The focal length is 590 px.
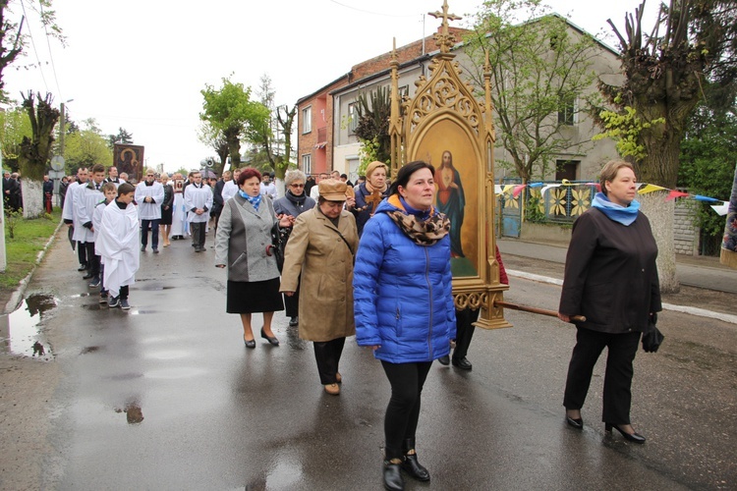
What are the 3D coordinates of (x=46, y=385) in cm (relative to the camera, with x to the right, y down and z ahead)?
(-282, 123, 514)

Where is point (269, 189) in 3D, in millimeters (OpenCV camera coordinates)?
(-2277, -1303, 13508)

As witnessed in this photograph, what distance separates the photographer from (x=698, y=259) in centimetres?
1545

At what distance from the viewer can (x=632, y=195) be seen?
4031 millimetres

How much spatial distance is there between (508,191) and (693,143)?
546cm

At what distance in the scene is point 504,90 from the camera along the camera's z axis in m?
19.3

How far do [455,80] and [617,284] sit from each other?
2.34 meters

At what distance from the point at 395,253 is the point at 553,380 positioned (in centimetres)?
283

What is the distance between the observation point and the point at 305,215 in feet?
16.3

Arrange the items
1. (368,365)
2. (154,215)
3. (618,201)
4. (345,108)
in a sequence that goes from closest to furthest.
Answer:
(618,201), (368,365), (154,215), (345,108)

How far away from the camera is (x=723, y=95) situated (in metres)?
14.9

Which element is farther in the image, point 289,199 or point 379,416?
point 289,199

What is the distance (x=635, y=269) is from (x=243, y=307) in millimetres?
3973

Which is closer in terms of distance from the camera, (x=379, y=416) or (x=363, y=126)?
(x=379, y=416)

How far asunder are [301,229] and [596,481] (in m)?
2.83

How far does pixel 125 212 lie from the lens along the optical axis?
8234 mm

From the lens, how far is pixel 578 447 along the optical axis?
400cm

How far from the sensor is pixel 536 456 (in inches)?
152

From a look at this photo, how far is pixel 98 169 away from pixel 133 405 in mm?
6474

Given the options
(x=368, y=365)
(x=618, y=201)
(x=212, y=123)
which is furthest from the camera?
(x=212, y=123)

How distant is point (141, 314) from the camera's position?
7.98 meters

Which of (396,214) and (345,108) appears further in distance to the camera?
(345,108)

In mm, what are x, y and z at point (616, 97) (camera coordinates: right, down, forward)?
(4451, -2653, 10508)
